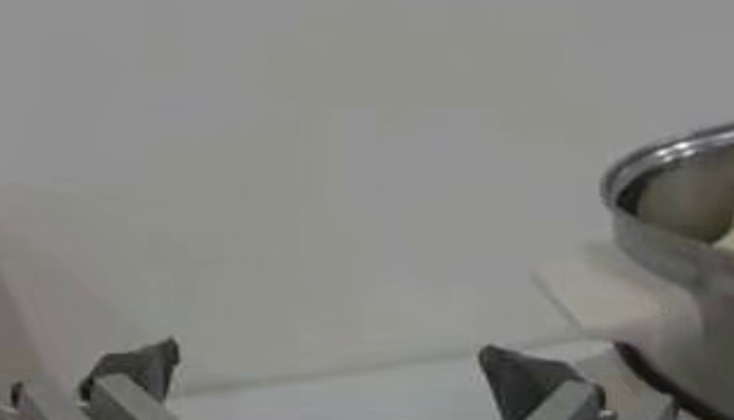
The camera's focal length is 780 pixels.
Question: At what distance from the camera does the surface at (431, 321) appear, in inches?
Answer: I'd say 28.1 inches.

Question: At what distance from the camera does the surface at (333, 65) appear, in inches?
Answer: I'd say 25.8 inches.

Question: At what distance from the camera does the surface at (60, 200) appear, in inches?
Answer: I'd say 26.6 inches.

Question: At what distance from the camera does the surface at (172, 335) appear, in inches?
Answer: I'd say 28.0 inches.

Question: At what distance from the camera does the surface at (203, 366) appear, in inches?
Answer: I'd say 28.3 inches.

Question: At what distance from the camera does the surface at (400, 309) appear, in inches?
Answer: I'd say 27.9 inches.

